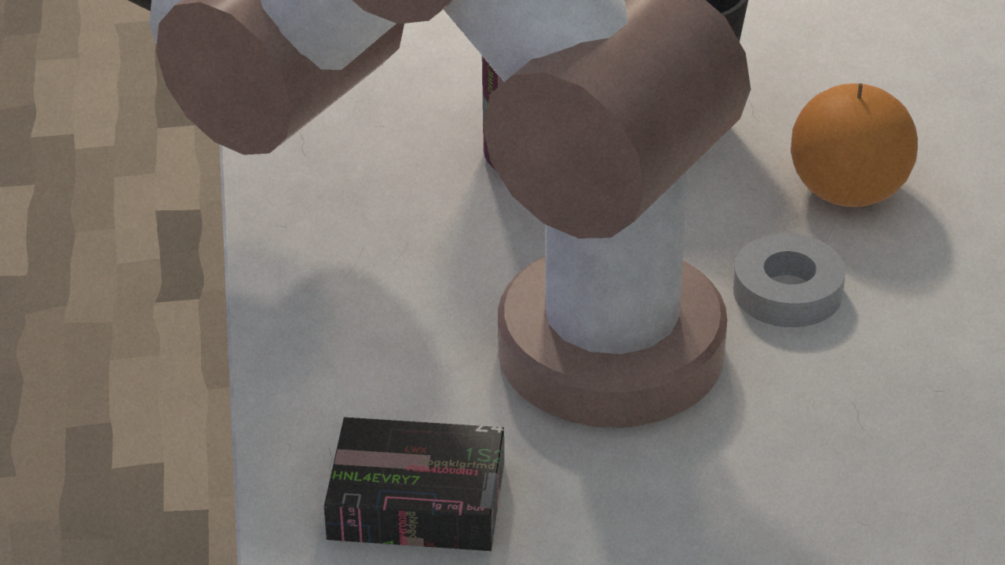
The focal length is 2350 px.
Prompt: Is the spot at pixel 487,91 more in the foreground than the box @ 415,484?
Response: No

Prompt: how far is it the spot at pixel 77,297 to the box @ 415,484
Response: 1.27 metres

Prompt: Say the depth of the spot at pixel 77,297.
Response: 2.48 metres from the camera.

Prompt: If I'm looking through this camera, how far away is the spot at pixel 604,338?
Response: About 1.34 metres.

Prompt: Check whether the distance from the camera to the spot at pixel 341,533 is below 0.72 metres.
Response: No

